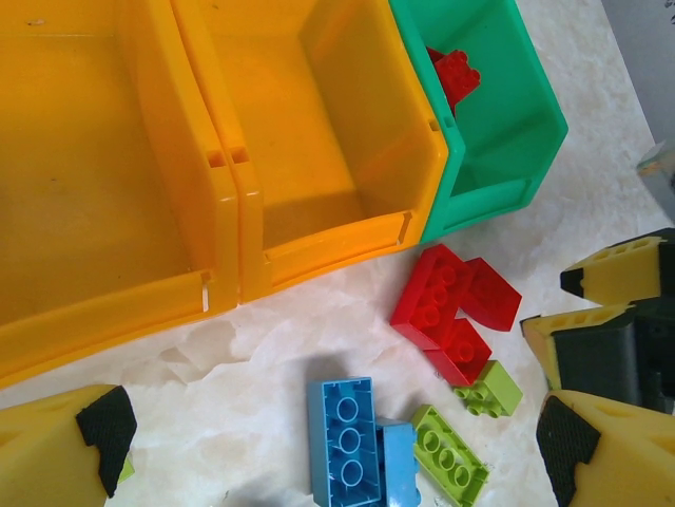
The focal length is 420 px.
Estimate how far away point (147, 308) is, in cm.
17.8
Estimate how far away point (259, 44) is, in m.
0.276
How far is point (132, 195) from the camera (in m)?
0.219
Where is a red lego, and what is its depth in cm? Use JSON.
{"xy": [439, 282], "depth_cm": 27.6}
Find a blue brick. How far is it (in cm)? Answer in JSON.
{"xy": [343, 444], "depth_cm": 22.7}
